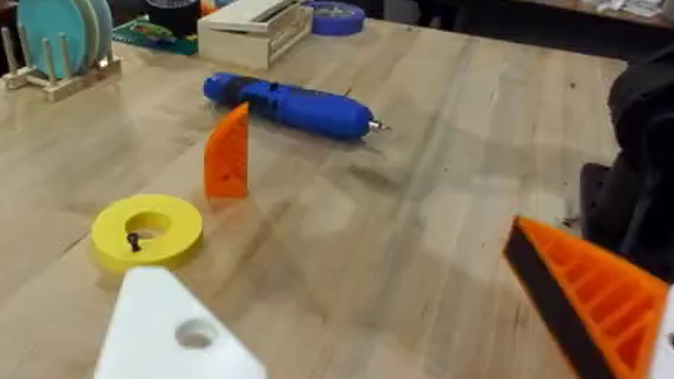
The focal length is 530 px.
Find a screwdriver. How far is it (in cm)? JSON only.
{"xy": [330, 115], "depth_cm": 56.4}
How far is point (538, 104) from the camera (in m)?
0.682
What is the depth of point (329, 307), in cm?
38.3
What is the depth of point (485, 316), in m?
0.382
